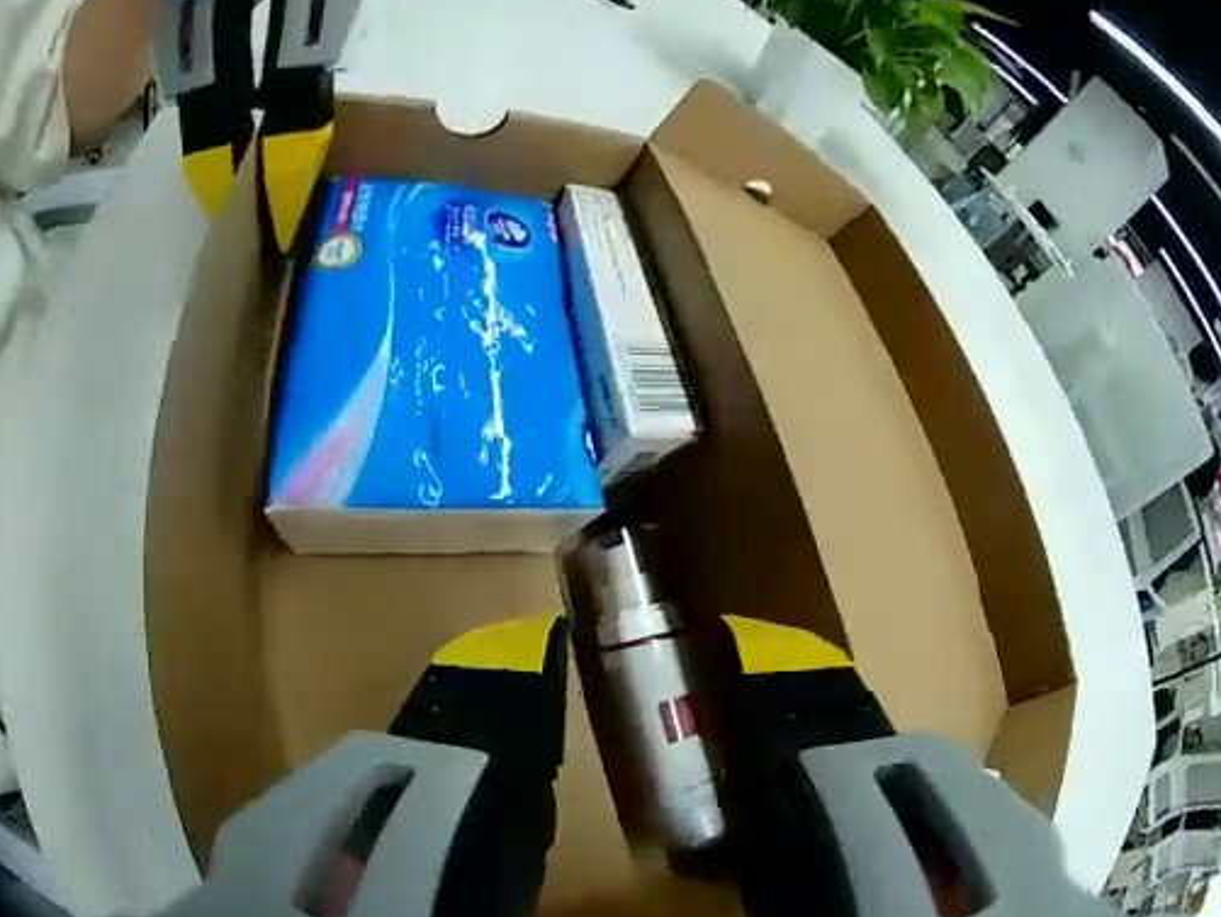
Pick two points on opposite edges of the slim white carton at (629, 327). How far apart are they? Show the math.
True span ≈ 3.3 cm
Edges: (577, 337), (667, 321)
Span in pixels = √((667 - 577)² + (337 - 321)²) = 91 px
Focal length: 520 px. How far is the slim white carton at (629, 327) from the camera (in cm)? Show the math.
Distance from the camera = focal length × true span / span in pixels = 520 × 3.3 / 91 = 18.9 cm
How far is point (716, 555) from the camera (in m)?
0.158
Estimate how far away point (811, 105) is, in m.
0.549
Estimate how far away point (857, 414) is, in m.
0.188
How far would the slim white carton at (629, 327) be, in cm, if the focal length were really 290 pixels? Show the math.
Distance from the camera = focal length × true span / span in pixels = 290 × 3.3 / 91 = 10.5 cm
